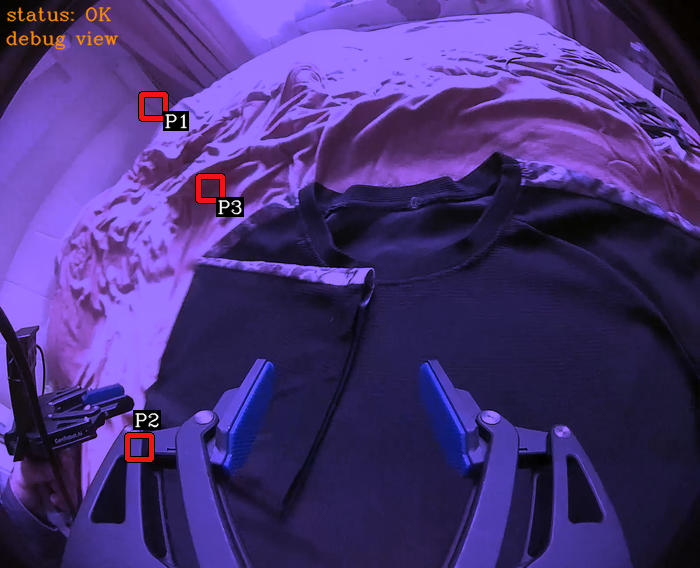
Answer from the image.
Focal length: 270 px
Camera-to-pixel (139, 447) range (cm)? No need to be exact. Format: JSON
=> {"result_cm": 5}
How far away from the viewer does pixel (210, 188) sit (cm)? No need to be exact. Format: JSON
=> {"result_cm": 34}
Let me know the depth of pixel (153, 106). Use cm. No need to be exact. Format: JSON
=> {"result_cm": 85}
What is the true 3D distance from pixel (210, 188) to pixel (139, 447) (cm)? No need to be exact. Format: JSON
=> {"result_cm": 37}
